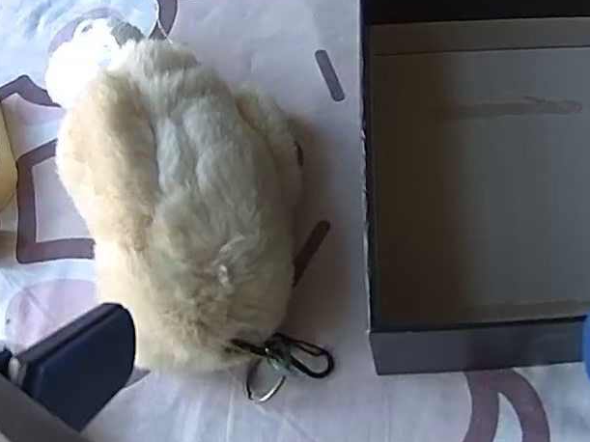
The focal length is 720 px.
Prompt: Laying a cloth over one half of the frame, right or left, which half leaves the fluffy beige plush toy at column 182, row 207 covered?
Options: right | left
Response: left

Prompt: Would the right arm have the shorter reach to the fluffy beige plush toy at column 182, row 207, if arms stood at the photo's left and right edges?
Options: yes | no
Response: no

